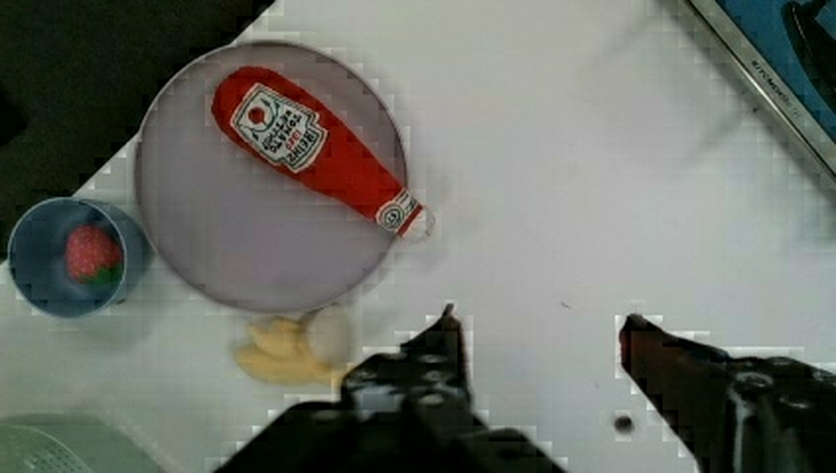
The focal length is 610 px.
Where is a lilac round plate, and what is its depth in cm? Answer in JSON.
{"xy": [227, 245], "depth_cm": 58.3}
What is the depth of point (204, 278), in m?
0.578
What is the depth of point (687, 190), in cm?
59.4
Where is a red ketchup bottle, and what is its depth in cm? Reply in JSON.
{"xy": [314, 148], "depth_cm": 54.7}
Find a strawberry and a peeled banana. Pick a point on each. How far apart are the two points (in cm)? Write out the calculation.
Strawberry: at (91, 255), depth ≈ 55.7 cm
Peeled banana: at (290, 347), depth ≈ 57.4 cm
Offset across the image ≈ 19.7 cm
Depth offset = 57.4 − 55.7 = 1.7 cm
Straight-line distance = √(offset across the image² + depth offset²) = √(19.7² + 1.7²) = 19.8 cm
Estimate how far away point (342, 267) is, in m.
0.585
